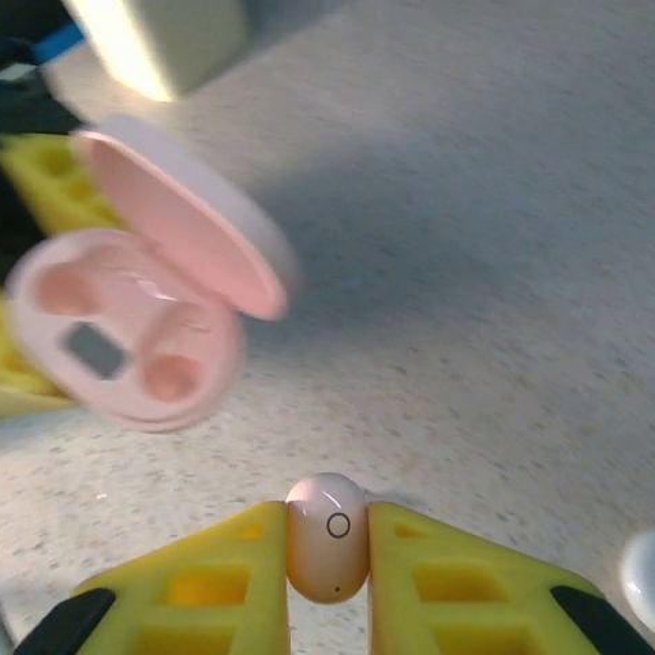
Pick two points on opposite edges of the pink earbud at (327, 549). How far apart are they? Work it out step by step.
Real size ~ 2.1 cm
Edges: (326, 474), (329, 603)
Size in the image = sqrt((329 - 326)**2 + (603 - 474)**2) = 129 px
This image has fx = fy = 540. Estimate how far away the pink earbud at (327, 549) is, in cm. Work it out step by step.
Distance = focal length * real size / size in the image = 540 * 2.1 / 129 = 8.8 cm
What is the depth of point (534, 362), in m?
0.31
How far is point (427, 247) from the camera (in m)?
0.36
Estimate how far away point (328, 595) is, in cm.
8.6
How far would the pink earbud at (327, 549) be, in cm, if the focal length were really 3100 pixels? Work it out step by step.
Distance = focal length * real size / size in the image = 3100 * 2.1 / 129 = 50.5 cm
